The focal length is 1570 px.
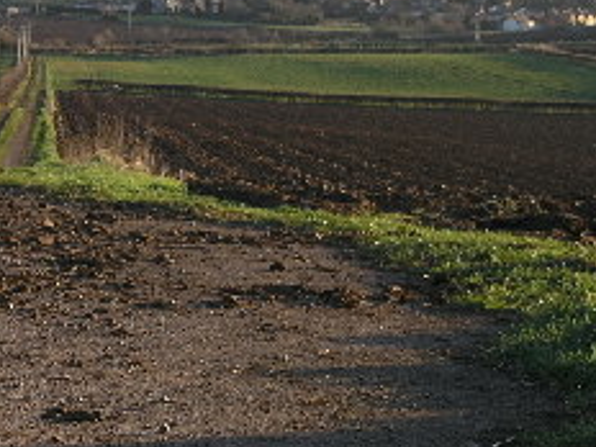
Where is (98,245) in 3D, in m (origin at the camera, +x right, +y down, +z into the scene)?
(-2.05, 0.23, 16.13)

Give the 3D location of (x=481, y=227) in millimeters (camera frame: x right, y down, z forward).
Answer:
(2703, 51, 23934)

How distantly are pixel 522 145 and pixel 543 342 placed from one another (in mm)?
44080

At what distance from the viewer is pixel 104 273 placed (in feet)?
45.9

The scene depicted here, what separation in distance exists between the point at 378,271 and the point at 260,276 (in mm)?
1295

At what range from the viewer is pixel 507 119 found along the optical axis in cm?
7094

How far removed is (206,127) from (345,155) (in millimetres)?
14345

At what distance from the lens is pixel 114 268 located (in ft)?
47.2

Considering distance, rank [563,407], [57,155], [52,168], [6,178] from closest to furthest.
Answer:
[563,407] → [6,178] → [52,168] → [57,155]

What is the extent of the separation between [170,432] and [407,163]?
36026 mm

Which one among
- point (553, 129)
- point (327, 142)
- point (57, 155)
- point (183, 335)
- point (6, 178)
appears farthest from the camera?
point (553, 129)

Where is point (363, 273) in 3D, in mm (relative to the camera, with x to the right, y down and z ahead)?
(598, 464, 14831)

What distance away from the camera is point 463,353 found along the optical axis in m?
10.7

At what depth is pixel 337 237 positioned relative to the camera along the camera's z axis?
711 inches

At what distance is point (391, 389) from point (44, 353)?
2233 mm

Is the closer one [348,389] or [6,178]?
[348,389]

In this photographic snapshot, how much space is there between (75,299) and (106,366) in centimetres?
281

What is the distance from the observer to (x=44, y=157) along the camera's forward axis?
3803 cm

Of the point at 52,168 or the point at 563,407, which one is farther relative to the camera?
the point at 52,168

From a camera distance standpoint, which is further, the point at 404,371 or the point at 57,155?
the point at 57,155

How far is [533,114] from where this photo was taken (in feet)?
249

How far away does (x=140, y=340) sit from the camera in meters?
10.7

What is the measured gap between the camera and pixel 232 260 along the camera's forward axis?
50.8ft
